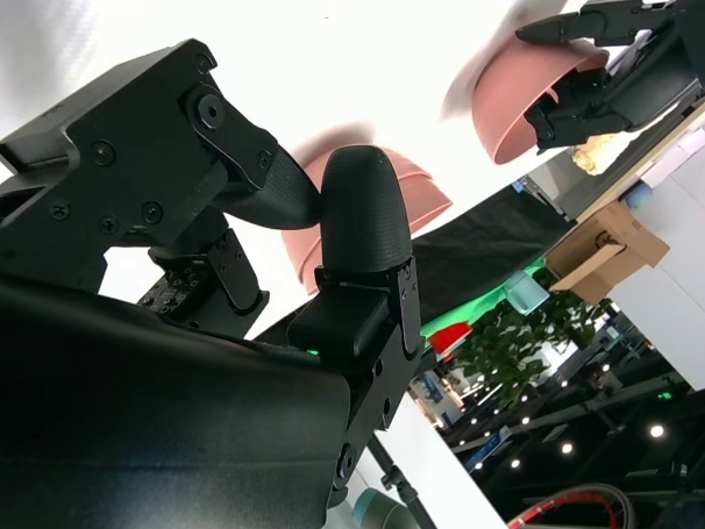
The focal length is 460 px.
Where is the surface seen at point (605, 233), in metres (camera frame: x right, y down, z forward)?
(1.056, -0.131, 1.881)

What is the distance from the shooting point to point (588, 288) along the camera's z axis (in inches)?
80.32

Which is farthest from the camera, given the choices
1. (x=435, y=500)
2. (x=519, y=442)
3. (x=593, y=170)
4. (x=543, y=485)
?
(x=519, y=442)

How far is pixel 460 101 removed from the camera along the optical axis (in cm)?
41.0

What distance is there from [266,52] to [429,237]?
0.842m

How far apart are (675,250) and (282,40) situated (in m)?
2.211

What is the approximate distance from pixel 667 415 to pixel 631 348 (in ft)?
2.780

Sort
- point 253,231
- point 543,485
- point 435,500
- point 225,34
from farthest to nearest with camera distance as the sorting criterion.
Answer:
1. point 543,485
2. point 435,500
3. point 253,231
4. point 225,34

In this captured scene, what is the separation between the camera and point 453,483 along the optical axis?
69.67 inches

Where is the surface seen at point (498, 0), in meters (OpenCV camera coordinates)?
(0.101, -0.183, 0.312)

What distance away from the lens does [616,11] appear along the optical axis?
299 mm

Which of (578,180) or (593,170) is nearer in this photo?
(593,170)

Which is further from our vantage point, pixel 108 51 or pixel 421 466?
pixel 421 466

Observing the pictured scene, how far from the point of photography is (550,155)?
0.762 m

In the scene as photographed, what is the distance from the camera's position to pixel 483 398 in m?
4.666

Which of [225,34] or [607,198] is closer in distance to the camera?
[225,34]

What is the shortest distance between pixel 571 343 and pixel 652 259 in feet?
8.054

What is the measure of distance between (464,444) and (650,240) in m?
3.564

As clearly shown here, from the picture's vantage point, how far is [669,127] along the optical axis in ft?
4.917

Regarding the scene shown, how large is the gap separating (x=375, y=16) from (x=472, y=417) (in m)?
5.046

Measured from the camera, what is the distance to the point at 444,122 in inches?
16.85

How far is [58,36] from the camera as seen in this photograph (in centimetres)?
15.4

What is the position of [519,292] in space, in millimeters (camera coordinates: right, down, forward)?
(385, 65, 1050)
